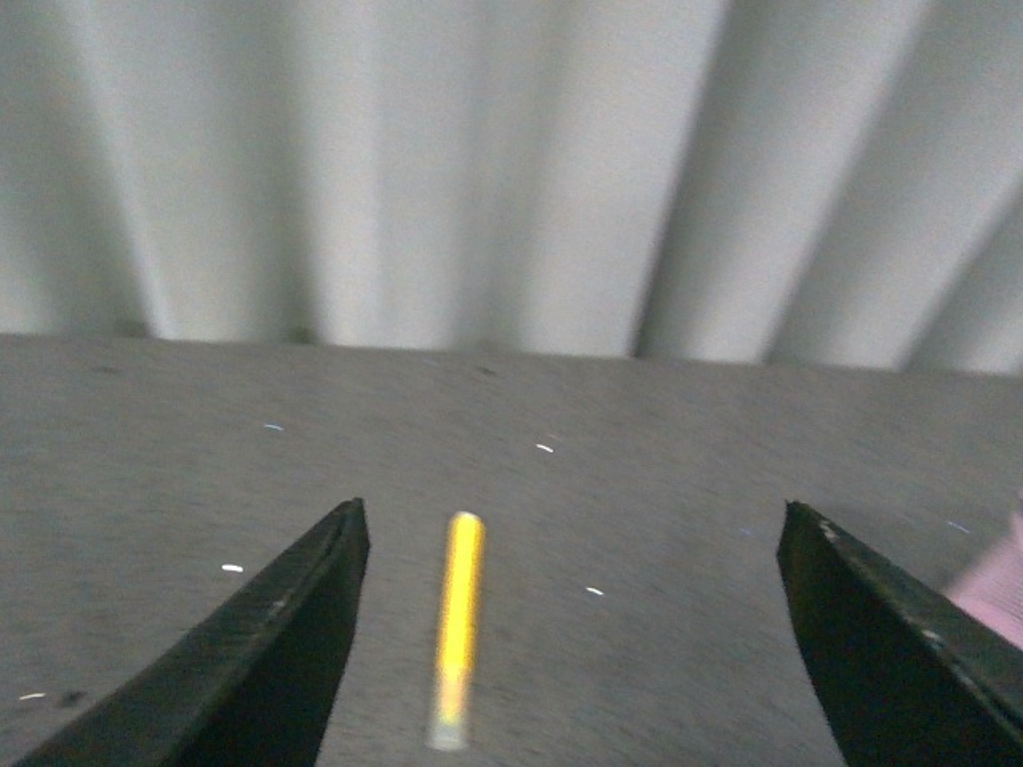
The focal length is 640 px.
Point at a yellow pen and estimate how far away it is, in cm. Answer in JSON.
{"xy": [459, 647], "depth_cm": 33.1}
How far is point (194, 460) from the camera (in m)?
0.398
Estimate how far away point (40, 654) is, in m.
0.300
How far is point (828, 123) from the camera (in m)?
0.472
